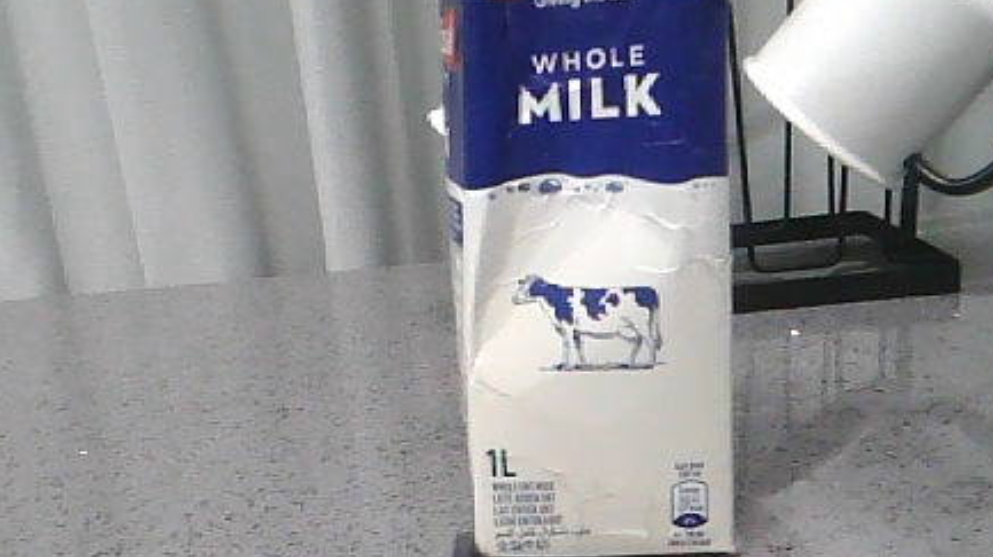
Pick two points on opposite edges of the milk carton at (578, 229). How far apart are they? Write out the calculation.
Actual span ≈ 7.2 cm
Endpoints: (451, 230), (729, 229)
Span in pixels = √((729 − 451)² + (230 − 229)²) = 278 px
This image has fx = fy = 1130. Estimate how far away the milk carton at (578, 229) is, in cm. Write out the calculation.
Distance from the camera = focal length × actual span ÷ span in pixels = 1130 × 7.2 ÷ 278 = 29.3 cm
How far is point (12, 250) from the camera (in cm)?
71.4
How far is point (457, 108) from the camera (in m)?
0.297
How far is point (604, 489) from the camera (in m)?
0.321
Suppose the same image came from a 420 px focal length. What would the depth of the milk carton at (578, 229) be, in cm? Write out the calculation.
Distance from the camera = focal length × actual span ÷ span in pixels = 420 × 7.2 ÷ 278 = 10.9 cm
